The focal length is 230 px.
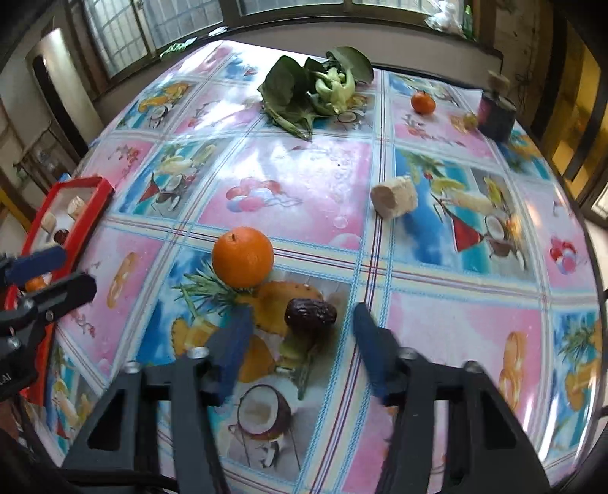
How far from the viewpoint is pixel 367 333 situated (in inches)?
3.59

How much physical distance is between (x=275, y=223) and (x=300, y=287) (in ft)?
0.17

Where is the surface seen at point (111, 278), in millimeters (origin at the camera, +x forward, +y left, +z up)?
(158, 171, -26)

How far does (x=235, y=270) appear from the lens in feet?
0.40

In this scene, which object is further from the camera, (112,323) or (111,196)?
(111,196)

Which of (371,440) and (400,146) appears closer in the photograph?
(371,440)

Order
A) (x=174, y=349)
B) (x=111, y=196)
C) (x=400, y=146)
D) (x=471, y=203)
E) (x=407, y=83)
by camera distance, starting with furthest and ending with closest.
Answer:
(x=407, y=83) > (x=111, y=196) > (x=400, y=146) > (x=471, y=203) > (x=174, y=349)

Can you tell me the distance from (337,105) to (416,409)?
0.865 ft

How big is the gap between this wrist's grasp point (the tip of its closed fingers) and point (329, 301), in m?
0.02

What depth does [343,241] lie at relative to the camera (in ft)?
0.49

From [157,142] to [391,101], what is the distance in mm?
338

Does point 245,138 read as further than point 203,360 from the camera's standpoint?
Yes

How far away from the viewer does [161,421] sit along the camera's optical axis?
0.10 meters

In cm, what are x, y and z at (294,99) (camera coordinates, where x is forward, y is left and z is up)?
(25.0, 0.9, 18.9)

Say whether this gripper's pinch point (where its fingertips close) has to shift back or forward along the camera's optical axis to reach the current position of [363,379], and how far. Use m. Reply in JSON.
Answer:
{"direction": "back", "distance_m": 0.024}

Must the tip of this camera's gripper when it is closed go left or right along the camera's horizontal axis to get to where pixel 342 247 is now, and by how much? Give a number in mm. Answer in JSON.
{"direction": "right", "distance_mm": 25}

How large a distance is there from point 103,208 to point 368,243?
0.981 feet

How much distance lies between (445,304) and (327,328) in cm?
7.3

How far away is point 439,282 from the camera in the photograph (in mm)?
126

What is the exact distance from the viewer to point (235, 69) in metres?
0.32

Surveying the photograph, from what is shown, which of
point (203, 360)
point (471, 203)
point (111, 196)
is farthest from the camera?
point (111, 196)

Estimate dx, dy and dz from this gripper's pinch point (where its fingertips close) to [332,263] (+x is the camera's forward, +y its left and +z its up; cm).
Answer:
(1.4, -1.8, 2.8)

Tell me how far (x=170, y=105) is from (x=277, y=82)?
198 millimetres

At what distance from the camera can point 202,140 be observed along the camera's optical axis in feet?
0.81

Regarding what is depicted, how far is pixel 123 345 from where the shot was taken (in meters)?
0.12

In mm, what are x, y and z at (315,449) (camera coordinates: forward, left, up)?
(88, -7, -102)

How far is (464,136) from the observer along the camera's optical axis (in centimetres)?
20.7
